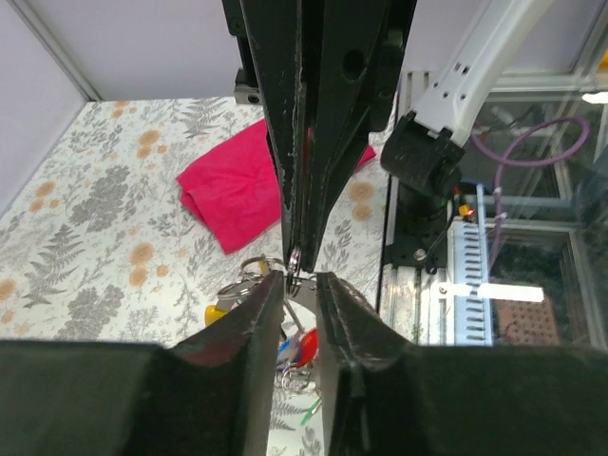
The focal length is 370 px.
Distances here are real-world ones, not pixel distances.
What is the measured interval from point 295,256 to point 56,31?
2.986 ft

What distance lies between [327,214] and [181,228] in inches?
18.87

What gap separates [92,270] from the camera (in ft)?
1.898

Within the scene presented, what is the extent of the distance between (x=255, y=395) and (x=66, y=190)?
0.783 meters

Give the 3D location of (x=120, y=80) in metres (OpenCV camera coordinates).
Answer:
(-0.428, -0.351, 0.841)

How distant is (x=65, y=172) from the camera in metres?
0.728

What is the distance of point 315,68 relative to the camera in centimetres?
12.6

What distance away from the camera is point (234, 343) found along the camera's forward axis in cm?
7.5

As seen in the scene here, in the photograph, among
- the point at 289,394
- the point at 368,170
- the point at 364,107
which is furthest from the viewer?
the point at 368,170

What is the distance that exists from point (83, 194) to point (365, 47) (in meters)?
0.711

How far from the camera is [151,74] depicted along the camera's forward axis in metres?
0.811

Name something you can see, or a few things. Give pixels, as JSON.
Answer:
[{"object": "keyring", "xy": [295, 259]}]

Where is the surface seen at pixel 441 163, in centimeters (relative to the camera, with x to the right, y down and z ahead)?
(14.9, -7.6, 40.7)

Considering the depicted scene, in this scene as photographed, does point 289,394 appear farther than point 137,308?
No

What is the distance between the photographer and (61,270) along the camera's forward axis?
0.590 metres

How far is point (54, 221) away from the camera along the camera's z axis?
65.5 cm

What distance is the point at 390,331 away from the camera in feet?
0.280

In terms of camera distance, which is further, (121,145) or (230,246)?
(121,145)
